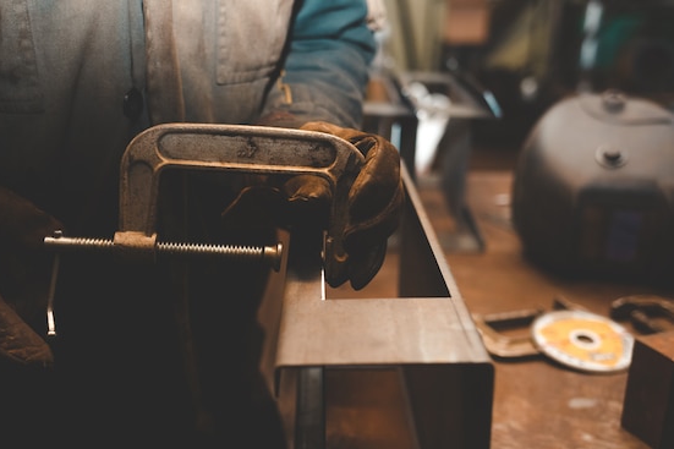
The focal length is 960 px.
Q1. depth of the surface at (613, 191)
A rough figure will do.
A1. 55 inches.

Q2. For the cutting disc at (584, 340) and the threaded rod of clamp at (174, 248), which is farther from the camera?
A2. The cutting disc.

Q3. Which is closer to where the photo was taken from, the surface at (144, 376) or the leather work glove at (318, 197)?
A3. The leather work glove at (318, 197).

Q4. Estimate how far from the lens the rusty metal clamp at (223, 160) is. A rough figure will do.
A4. 30 inches.

Q5. Where along the depth axis is the surface at (623, 428), counting from the camera? A rough figure will do.
A5. 42 inches.

Q6. In this picture, how far from the camera is the surface at (663, 405)? A rough figure will do.
A6. 39 inches.

Q7. Calculate the distance from the cutting disc at (584, 340) to the surface at (613, 191). A rough figure will do.
A7. 10 inches.

